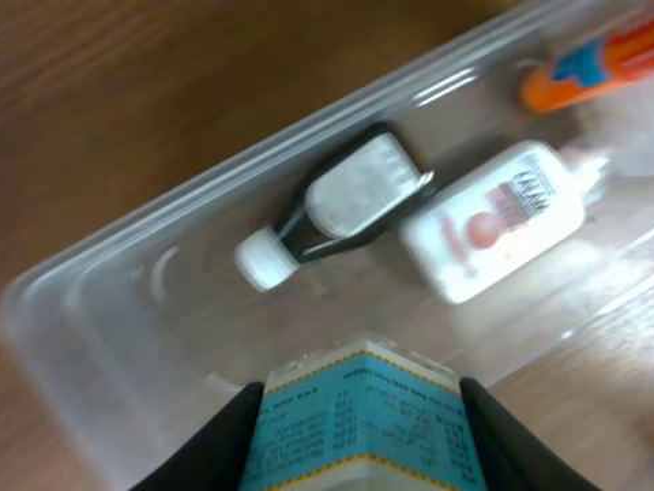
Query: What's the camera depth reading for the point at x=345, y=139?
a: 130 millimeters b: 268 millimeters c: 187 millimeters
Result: b
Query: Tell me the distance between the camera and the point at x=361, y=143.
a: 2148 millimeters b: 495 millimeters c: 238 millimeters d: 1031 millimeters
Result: c
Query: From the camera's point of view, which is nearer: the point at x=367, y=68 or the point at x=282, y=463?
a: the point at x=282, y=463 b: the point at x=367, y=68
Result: a
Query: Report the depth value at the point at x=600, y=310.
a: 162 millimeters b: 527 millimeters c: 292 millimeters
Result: c
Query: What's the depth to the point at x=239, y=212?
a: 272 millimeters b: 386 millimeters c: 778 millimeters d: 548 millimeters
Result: a
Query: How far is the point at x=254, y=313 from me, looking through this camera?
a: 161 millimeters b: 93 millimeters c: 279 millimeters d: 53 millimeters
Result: c
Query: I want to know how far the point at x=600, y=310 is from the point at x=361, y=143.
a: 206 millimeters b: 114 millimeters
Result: a
